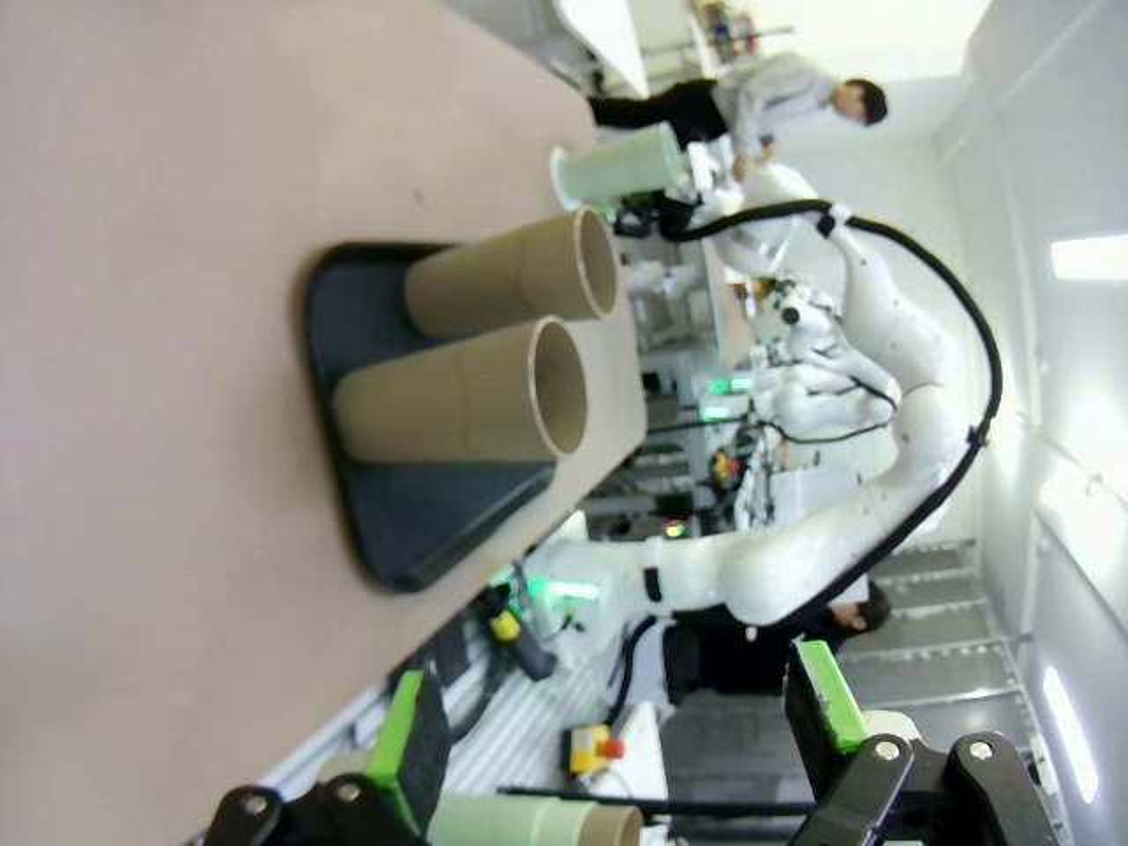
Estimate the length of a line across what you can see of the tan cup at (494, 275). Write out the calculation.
Actual size ~ 17.0 cm
Opposite edges: (406, 288), (615, 259)
Apparent size = sqrt((615 - 406)**2 + (288 - 259)**2) = 211 px
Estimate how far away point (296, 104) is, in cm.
39.3
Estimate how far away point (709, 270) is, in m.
2.07
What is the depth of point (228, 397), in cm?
34.0
